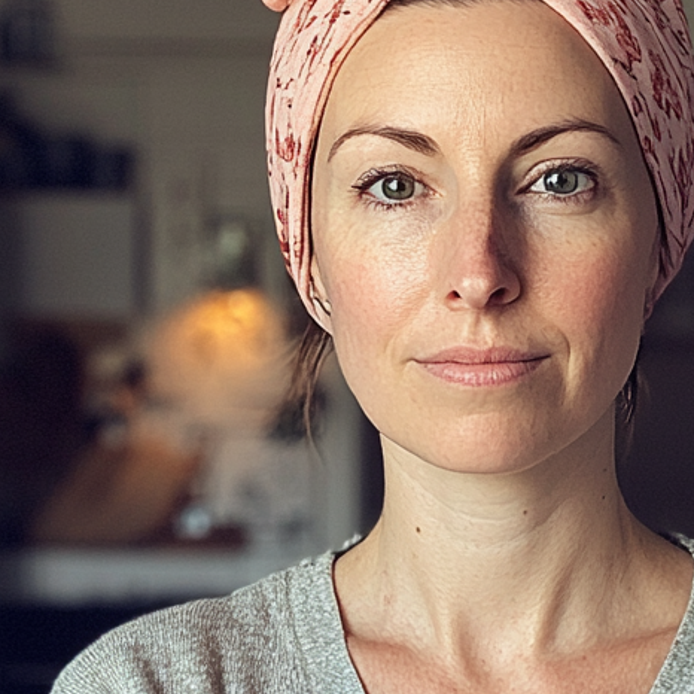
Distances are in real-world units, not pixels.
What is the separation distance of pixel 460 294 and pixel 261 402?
10.4ft

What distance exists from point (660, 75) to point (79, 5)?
3.13 meters

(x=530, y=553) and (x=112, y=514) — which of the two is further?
(x=112, y=514)

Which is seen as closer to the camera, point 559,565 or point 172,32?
point 559,565

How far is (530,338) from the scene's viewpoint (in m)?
0.86

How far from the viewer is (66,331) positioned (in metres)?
4.04

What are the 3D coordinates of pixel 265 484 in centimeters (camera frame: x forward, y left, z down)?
(396, 20, 35)

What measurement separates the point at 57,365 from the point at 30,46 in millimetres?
802

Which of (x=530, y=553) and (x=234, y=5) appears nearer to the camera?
(x=530, y=553)

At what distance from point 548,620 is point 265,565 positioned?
2929mm

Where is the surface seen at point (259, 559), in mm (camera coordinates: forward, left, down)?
(3879, 216, 533)

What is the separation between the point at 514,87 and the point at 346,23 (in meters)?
0.11

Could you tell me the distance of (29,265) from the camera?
3983 mm

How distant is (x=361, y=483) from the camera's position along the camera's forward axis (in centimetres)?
397

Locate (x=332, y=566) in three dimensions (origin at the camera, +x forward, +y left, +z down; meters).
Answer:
(1.07, 0.01, 0.15)

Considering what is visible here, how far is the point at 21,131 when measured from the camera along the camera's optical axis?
3.97m

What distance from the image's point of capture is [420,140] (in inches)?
34.5

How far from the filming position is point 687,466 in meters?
5.66

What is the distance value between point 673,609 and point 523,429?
0.72 ft

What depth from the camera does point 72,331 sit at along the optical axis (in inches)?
159

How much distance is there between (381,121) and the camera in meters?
0.88
